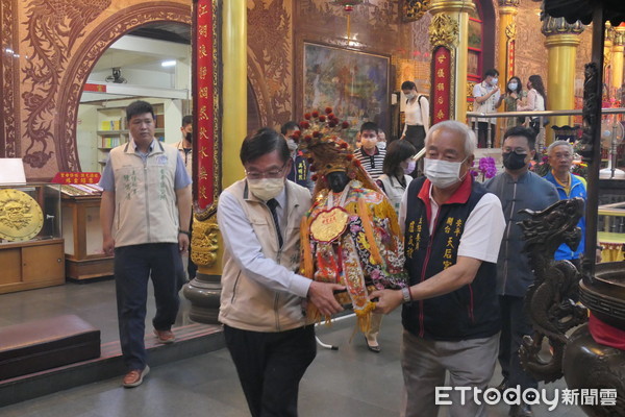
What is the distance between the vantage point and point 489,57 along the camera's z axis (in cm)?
1401

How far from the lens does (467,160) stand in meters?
2.26

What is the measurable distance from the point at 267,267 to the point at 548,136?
9.68m

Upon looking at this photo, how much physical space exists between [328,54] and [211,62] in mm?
5406

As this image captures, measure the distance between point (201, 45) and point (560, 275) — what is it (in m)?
3.71

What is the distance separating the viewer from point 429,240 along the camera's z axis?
2264 millimetres

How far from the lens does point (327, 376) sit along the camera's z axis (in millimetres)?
4117

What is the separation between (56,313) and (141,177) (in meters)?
2.18

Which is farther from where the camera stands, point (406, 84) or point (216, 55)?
point (406, 84)

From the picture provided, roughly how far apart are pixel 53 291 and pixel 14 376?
2.83m

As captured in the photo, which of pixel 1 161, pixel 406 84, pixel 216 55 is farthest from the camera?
pixel 406 84

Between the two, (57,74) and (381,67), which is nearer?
(57,74)

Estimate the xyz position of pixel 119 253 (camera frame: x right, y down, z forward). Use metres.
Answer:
(-1.18, 0.28, 3.89)

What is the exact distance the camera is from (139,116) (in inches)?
153

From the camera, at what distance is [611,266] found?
7.38ft

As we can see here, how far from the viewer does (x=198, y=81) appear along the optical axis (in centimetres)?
514

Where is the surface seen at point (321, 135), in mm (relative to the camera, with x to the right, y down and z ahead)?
(31, -257, 2229)

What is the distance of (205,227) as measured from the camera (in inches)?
203

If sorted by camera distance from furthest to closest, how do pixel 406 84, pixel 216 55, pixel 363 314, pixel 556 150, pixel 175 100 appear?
pixel 175 100 → pixel 406 84 → pixel 216 55 → pixel 556 150 → pixel 363 314

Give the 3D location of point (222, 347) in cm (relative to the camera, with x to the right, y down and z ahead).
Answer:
(-67, 103, 473)

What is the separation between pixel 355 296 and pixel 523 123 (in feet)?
26.3

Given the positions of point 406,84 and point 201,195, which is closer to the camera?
point 201,195

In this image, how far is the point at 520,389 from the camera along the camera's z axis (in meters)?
3.38
